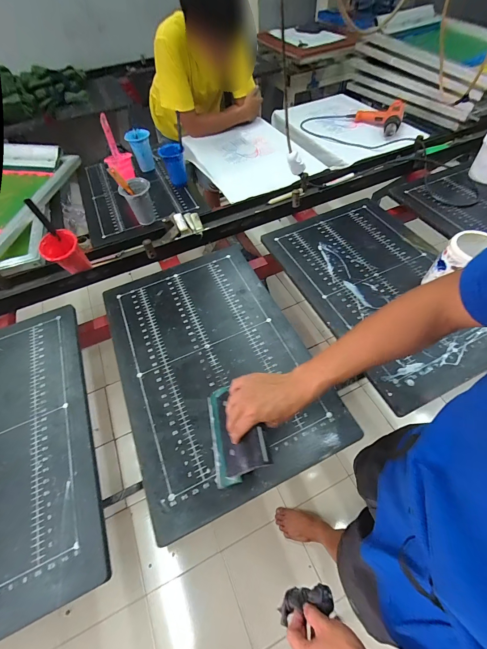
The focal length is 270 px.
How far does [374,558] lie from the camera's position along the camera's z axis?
0.42 m

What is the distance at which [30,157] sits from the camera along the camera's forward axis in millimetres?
1152

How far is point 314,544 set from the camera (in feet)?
3.69

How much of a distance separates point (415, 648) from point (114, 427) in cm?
143.2

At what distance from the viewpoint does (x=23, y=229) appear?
0.91 meters

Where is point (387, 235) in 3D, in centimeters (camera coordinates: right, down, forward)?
(42.7, -26.4, 81.4)

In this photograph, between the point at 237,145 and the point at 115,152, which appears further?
the point at 237,145

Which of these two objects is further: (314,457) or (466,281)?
(314,457)

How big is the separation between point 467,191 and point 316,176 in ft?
1.62

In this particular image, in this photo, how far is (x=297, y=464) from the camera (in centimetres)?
48.7

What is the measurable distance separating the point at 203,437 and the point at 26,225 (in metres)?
0.92

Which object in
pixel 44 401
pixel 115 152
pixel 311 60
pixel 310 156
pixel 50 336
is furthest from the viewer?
pixel 311 60

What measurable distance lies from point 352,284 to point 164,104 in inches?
48.96

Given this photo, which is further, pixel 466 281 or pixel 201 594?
pixel 201 594

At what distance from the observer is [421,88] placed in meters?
1.23

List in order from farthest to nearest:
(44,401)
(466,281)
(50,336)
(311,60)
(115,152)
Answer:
(311,60) → (115,152) → (50,336) → (44,401) → (466,281)

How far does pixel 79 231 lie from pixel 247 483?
268.4cm

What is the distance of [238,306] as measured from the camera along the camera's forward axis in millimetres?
695

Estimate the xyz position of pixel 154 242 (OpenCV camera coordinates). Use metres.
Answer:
(-0.279, -0.255, 0.859)

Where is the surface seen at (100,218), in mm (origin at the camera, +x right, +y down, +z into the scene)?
(-526, -390, 1007)

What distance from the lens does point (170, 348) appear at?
641mm

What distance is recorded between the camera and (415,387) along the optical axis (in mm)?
553

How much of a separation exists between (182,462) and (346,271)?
60.4 cm
